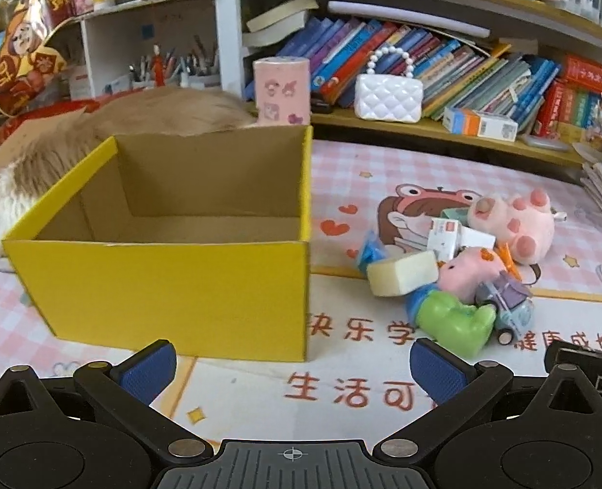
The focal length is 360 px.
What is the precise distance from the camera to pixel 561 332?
295 millimetres

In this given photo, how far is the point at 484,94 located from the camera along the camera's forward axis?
2.047 feet

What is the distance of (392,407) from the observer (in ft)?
0.81

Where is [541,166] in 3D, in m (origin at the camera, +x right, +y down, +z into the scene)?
(0.504, -0.166, 0.629)

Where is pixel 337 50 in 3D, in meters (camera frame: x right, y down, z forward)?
(0.073, -0.386, 0.648)

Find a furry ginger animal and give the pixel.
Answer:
(108, 133)

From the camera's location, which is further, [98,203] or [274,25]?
[274,25]

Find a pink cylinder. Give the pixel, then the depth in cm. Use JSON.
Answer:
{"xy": [282, 89], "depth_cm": 52.4}

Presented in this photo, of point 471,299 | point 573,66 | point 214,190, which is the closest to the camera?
point 471,299

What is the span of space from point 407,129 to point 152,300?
565mm

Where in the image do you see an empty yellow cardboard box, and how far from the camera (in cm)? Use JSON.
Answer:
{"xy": [176, 289], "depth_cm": 23.6}

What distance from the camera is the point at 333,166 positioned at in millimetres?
579

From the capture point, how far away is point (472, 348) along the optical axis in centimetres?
26.1

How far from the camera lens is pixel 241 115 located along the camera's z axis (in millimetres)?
583

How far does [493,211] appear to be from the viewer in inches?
14.70

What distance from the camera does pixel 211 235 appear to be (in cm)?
42.2

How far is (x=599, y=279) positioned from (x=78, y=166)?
635mm

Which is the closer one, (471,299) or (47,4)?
(471,299)

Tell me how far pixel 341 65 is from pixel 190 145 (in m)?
0.41

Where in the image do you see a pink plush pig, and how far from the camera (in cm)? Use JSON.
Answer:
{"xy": [518, 222], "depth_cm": 34.9}

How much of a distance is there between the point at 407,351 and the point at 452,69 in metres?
0.59

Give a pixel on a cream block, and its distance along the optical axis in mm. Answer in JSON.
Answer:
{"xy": [402, 272], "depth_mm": 297}
